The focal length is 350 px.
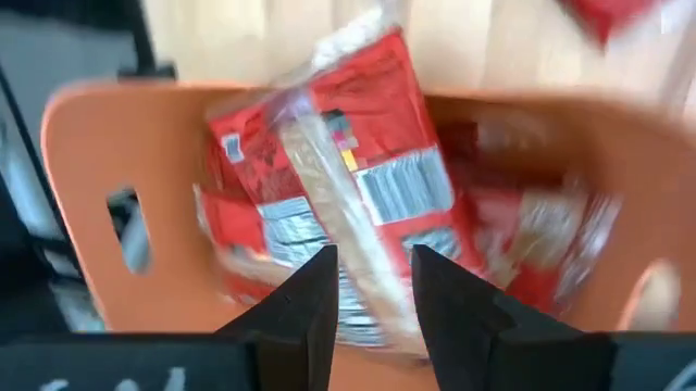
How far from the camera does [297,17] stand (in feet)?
0.726

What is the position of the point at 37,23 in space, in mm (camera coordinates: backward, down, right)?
(-300, -151, -266)

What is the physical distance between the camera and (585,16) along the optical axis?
6.72 inches

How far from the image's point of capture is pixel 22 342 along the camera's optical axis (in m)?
0.034

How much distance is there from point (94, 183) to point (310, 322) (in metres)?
0.188

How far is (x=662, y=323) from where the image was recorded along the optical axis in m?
0.217

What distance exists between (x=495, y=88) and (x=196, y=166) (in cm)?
20.1

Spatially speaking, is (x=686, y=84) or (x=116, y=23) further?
(x=116, y=23)

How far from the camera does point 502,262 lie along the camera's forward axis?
7.08 inches

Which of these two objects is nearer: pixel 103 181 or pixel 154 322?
pixel 103 181

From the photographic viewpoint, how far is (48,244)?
40.6 centimetres

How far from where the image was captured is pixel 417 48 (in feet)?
0.670

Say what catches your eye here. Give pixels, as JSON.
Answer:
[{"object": "bag", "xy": [348, 186]}]

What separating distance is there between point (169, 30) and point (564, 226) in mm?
290

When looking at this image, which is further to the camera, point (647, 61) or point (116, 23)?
point (116, 23)

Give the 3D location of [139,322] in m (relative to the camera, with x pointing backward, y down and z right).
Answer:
(-0.230, 0.082, -0.136)

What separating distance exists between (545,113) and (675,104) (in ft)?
0.192

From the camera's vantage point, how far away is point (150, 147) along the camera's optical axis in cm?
21.0
